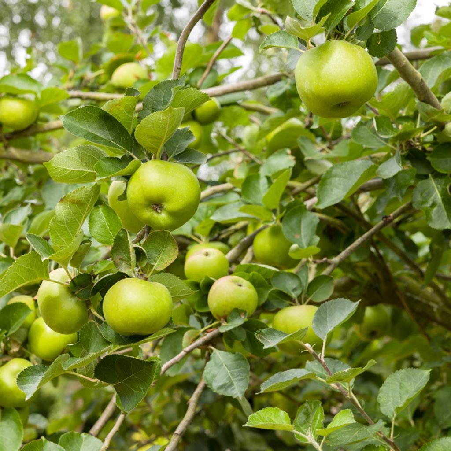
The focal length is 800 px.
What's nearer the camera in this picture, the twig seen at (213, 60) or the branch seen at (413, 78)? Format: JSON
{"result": "branch"}
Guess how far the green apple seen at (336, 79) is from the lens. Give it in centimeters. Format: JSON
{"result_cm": 77.9}
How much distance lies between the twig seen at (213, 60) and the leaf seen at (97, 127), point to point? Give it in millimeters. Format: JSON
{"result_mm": 576}
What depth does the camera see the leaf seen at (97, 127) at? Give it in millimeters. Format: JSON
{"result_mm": 799}
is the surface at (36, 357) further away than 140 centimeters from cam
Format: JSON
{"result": false}
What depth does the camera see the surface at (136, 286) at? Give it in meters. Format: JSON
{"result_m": 0.758}
